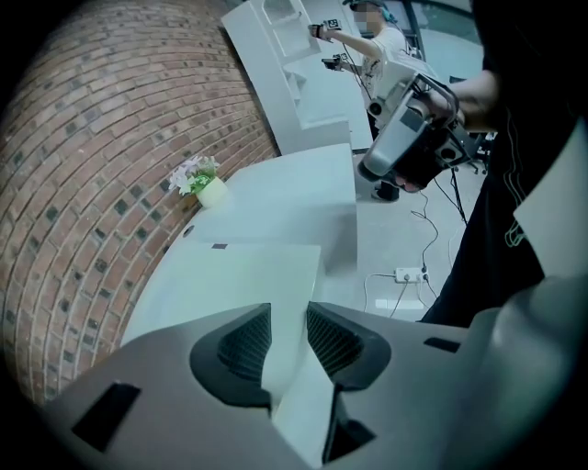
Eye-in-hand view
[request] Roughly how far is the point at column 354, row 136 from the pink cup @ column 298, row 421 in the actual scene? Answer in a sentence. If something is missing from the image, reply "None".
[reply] None
[request] Distance from camera to the point at column 267, row 140: does it exceed 0.48 metres?
[reply] Yes
[request] Point to the power strip. If something is missing from the image, reply "None".
[reply] column 406, row 274
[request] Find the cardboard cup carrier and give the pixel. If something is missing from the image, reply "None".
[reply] None
